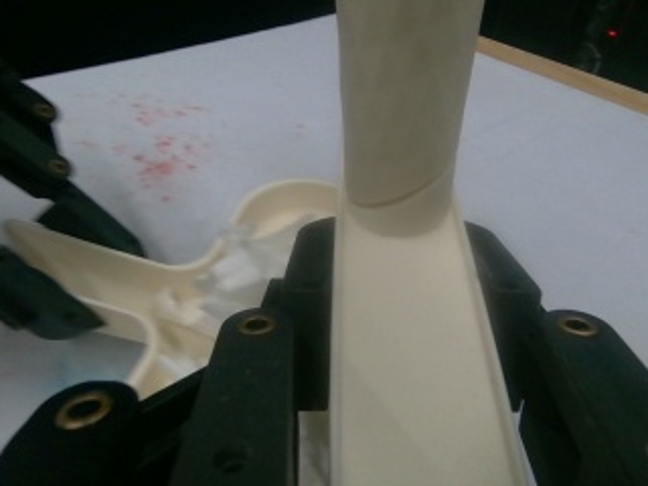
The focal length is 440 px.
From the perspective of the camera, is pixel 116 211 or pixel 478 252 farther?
pixel 116 211

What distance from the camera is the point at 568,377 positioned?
0.058m

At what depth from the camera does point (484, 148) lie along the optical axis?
0.290 m

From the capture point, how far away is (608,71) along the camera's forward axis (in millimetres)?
1608

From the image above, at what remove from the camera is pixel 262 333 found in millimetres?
71

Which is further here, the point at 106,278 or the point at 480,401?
the point at 106,278

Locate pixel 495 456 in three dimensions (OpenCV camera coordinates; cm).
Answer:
(2.4, 3.0, 6.0)

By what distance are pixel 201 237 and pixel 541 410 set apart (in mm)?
190

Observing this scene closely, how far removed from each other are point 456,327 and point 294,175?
0.204 metres

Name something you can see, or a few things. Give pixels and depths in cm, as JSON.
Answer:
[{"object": "tray", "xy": [130, 282], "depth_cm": 18.0}]

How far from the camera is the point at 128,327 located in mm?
167

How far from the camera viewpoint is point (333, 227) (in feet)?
0.344

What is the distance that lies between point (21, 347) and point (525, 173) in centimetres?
27.5

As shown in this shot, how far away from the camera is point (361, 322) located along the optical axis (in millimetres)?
78

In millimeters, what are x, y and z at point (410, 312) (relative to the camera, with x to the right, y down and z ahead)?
(16, 13, 79)

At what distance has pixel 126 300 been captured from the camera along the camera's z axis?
0.595ft

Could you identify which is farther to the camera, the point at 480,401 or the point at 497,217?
the point at 497,217

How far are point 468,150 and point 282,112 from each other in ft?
0.451
